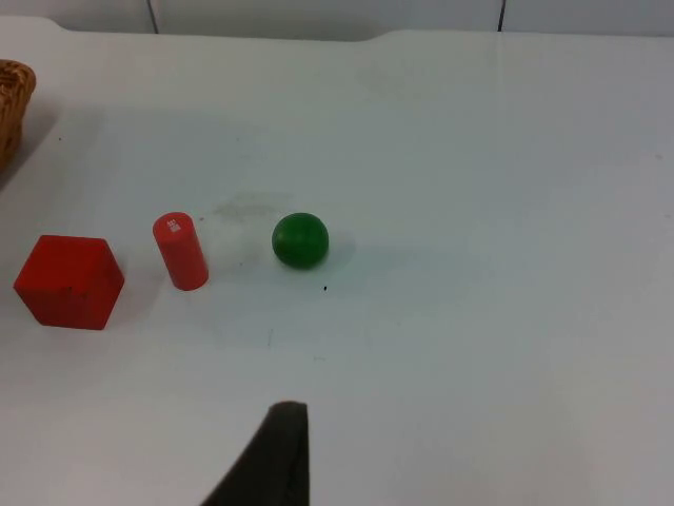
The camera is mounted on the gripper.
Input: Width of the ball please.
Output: 0.04 m
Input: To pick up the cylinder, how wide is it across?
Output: 0.03 m
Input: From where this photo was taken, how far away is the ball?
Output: 0.48 m
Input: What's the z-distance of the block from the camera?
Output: 0.44 m
